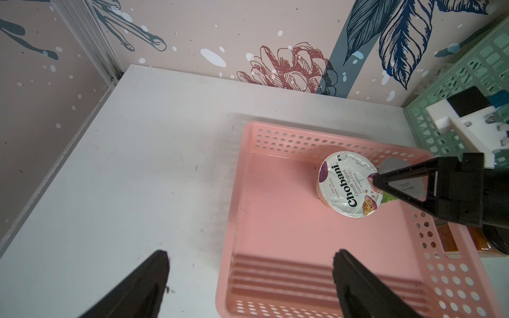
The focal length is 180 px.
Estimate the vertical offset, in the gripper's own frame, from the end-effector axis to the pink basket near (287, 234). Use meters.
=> down 0.163 m
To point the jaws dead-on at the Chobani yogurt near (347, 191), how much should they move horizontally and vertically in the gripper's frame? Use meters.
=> right 0.151 m, down 0.087 m
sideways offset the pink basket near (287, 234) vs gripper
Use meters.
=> right 0.061 m
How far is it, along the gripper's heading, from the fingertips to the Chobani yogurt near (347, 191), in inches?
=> 6.5 in
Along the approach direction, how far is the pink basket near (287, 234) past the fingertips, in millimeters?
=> 153 mm
